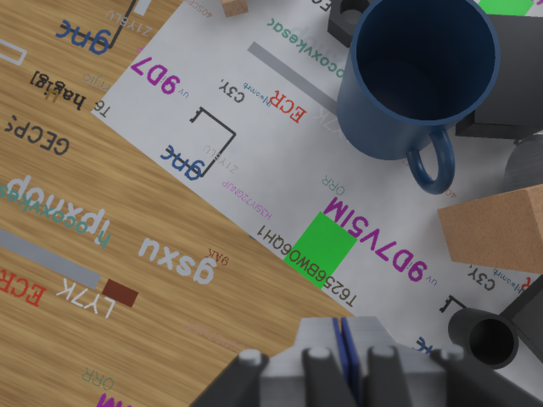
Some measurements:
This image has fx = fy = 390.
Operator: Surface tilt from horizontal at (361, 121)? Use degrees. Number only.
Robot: 90
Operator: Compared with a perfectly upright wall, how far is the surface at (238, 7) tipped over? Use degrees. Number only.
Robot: 0
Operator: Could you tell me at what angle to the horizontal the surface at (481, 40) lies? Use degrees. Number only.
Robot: 90
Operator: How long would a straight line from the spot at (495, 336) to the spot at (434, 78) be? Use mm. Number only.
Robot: 204
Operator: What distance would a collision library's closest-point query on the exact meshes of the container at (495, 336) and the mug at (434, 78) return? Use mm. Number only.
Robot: 90
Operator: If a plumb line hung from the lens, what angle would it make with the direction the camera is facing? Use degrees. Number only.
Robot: 7
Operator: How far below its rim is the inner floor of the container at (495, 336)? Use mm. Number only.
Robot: 28
